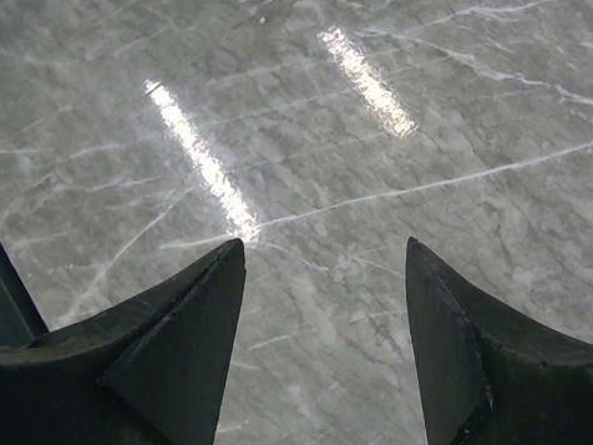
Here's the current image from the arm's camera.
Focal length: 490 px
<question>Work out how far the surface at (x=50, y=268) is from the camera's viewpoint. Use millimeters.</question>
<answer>373 millimetres</answer>
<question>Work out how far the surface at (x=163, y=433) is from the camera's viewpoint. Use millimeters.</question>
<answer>87 millimetres</answer>
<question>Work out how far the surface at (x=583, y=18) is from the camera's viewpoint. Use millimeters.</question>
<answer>287 millimetres</answer>
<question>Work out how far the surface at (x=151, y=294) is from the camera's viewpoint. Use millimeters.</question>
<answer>102 millimetres</answer>
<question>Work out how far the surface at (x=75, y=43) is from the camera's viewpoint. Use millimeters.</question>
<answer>373 millimetres</answer>
